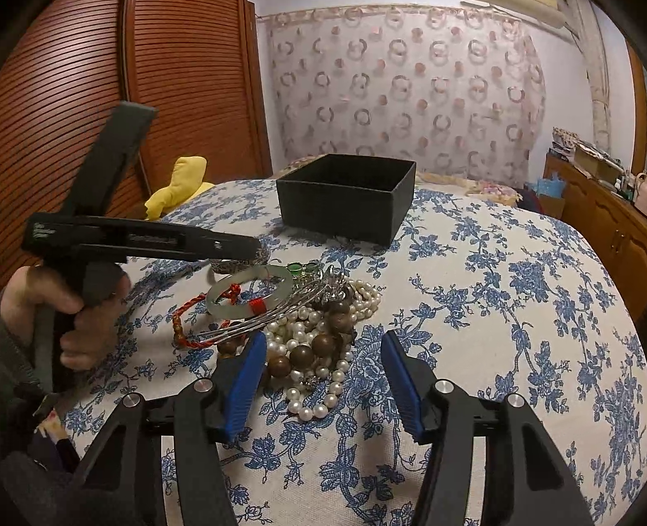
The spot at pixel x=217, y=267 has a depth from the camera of 23.0 centimetres.
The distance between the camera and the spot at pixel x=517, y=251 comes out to 22.3 centimetres.
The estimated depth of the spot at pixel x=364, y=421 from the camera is 11.6 centimetres.
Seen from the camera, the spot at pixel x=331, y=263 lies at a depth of 23.0 centimetres.
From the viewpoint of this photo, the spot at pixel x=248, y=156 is 125.2 centimetres away.
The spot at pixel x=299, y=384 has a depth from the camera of 13.1 centimetres.
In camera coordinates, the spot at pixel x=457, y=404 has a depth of 6.1 centimetres.
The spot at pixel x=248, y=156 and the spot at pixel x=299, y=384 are 135.1 centimetres apart.
